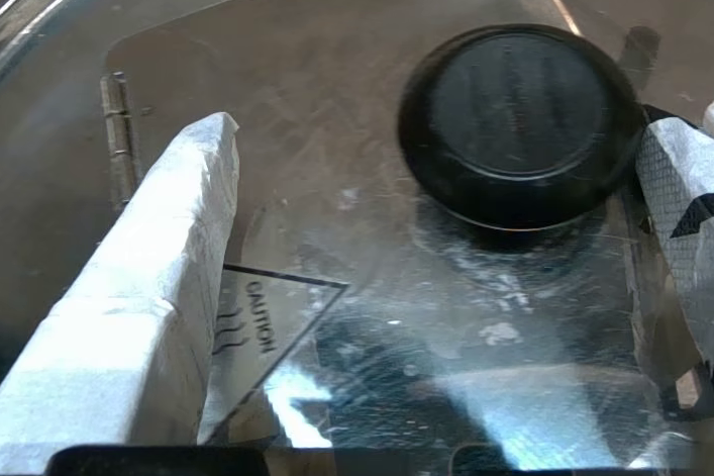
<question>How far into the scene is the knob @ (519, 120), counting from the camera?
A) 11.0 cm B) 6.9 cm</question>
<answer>A</answer>
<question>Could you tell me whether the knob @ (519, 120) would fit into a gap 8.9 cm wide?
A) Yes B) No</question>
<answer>A</answer>
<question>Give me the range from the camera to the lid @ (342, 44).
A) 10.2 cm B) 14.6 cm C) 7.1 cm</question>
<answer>B</answer>
